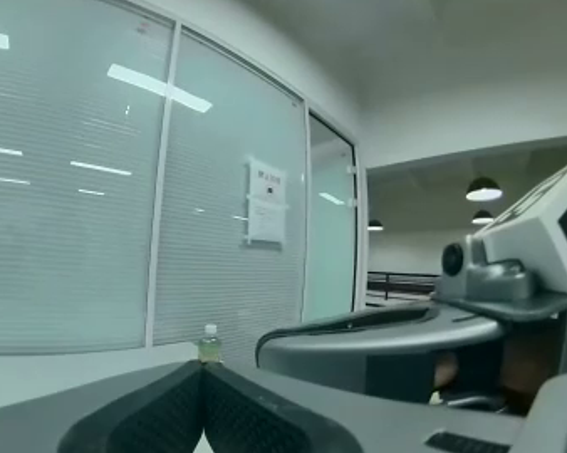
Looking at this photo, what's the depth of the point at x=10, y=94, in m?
0.50 metres.
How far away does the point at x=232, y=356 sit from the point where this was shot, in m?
1.23 metres.
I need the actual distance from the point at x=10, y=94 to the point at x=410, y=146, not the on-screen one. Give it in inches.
115 inches.
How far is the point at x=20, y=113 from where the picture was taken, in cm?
54 centimetres.
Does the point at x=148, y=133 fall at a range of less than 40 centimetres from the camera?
No.
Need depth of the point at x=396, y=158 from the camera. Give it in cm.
255 centimetres.
